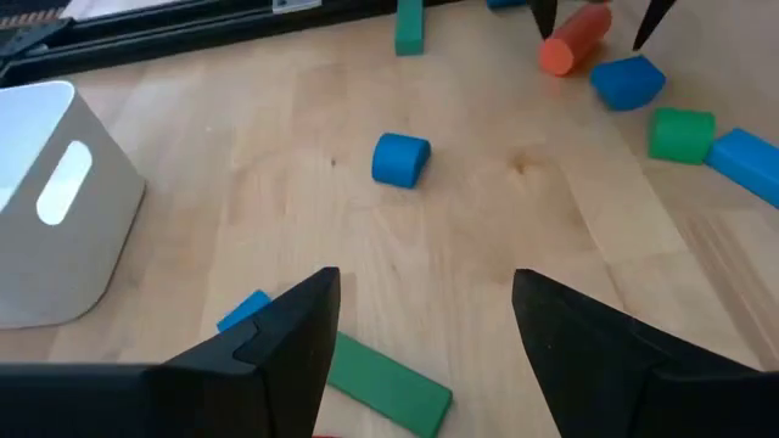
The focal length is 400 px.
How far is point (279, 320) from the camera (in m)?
0.075
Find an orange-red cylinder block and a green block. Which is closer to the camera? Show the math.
Orange-red cylinder block: pixel (566, 48), depth ~ 29.1 cm
Green block: pixel (409, 399), depth ~ 18.0 cm
Depths: 18.0 < 29.1
Closer to the camera: green block
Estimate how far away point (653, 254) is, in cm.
21.6
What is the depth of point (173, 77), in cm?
38.6
